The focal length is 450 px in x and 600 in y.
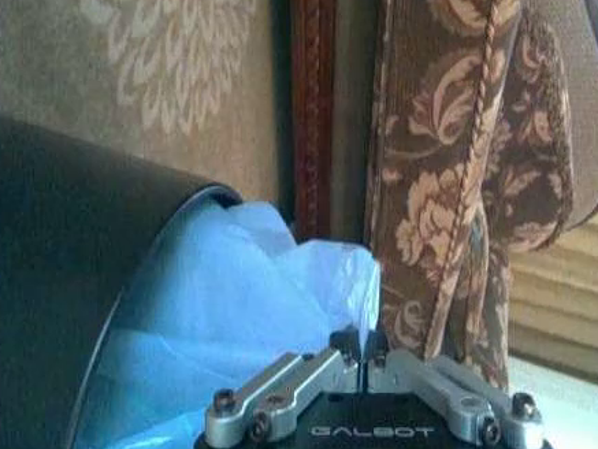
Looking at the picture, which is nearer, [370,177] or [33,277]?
[33,277]

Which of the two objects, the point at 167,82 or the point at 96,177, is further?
the point at 167,82

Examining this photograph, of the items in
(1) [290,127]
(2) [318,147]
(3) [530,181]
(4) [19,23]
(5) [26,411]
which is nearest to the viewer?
(5) [26,411]

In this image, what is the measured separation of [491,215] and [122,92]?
4.475ft

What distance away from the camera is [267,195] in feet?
3.451

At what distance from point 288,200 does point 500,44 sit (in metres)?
0.626

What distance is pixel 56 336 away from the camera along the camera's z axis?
21.3 cm

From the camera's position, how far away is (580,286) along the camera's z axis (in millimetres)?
2666

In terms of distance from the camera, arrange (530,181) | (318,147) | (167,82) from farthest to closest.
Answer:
(530,181) → (318,147) → (167,82)

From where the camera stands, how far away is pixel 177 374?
221 millimetres

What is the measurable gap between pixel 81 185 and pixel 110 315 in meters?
0.075

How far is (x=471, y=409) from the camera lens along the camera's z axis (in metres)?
0.124

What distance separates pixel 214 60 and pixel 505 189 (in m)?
1.157

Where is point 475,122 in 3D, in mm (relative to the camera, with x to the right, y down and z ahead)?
(301, -131, 730)

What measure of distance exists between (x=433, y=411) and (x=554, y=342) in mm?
3336

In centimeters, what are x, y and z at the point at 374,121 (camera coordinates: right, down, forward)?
(13.3, -13.7, 76.9)

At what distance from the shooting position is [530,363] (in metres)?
2.823

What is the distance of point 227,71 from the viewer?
2.574 feet

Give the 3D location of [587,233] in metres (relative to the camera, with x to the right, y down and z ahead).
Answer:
(1.700, 0.040, 2.478)

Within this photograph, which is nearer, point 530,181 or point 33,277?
point 33,277

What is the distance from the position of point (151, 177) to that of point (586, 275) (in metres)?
3.012

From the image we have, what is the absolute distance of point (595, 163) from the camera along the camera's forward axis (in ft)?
5.499

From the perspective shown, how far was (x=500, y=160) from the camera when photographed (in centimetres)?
143.3
